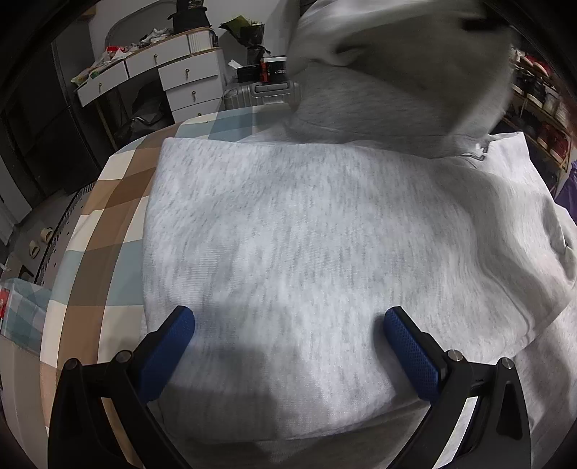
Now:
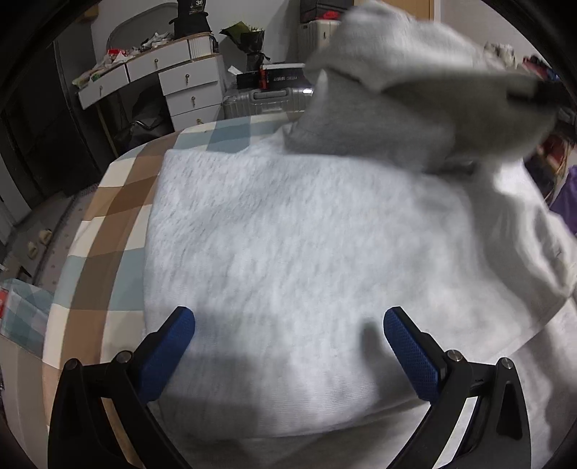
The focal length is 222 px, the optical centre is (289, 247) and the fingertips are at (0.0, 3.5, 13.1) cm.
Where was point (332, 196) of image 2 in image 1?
[340, 183]
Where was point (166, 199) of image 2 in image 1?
[164, 188]
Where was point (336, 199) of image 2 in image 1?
[343, 186]
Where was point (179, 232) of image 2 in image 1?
[179, 224]
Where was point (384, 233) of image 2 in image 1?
[395, 220]
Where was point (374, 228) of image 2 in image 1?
[384, 215]
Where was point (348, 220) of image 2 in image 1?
[357, 207]
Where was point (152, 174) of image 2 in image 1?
[152, 166]
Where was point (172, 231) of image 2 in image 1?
[171, 222]
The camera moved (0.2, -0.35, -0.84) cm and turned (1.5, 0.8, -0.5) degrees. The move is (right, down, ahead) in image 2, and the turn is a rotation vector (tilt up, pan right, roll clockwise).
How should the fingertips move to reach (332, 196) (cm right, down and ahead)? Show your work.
In image 1: (340, 183)
Lens distortion: small
Without the rotation = (340, 183) rotated by (-1.5, -0.8, 0.5) degrees = (337, 190)
Shift in y = 190 - 196 = -6 px, too small to triangulate
Estimated depth ≈ 15.4 cm
Right of the camera = (x - centre x) * depth / focal length = (332 - 289) * 15.4 / 222 = 3.0 cm
Down from the camera = (y - centre y) * depth / focal length = (196 - 247) * 15.4 / 222 = -3.5 cm
From the fingertips = (right, down, depth) - fingertips = (3.0, -3.5, 15.4) - (0.0, 3.5, 13.1) = (3.0, -7.0, 2.3) cm
If I closed now, would that point be between the fingertips? no
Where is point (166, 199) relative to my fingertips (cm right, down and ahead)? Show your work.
In image 1: (164, 188)
Lens distortion: too large to triangulate
Estimated depth ≈ 15.0 cm
Right of the camera ≈ -9.6 cm
Down from the camera ≈ -3.7 cm
From the fingertips = (right, down, depth) - fingertips = (-9.6, -3.7, 15.0) - (0.0, 3.5, 13.1) = (-9.6, -7.2, 1.9) cm
If I closed now, would that point be between the fingertips? no
